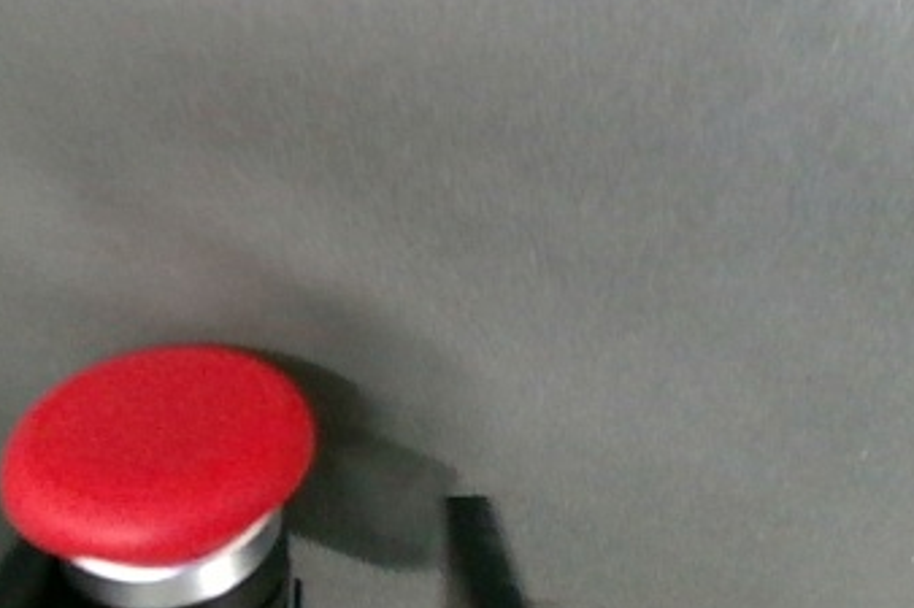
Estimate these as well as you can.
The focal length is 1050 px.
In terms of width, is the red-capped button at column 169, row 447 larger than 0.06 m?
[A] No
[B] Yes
A
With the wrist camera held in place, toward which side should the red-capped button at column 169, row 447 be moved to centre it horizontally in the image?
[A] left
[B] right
B
